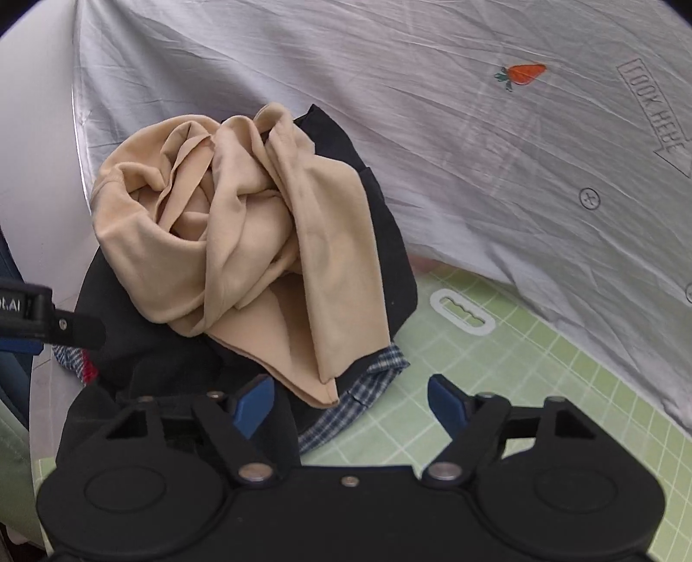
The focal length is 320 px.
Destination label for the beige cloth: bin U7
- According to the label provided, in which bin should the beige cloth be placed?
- The beige cloth should be placed in bin U7.
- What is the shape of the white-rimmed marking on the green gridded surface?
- An elongated rounded oval
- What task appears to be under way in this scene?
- The gripper appears to be handling or sorting a pile of cloth items.
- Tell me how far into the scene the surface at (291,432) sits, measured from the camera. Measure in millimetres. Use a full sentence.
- The z-distance from the camera to the surface at (291,432) is 211 mm.
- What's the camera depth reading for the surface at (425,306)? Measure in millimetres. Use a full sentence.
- Looking through the camera, the surface at (425,306) is about 421 mm away.
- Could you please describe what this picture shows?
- A robot gripper is positioned before a pile of crumpled beige, black and checked fabric, with a green gridded surface below and a pale printed sheet behind it.
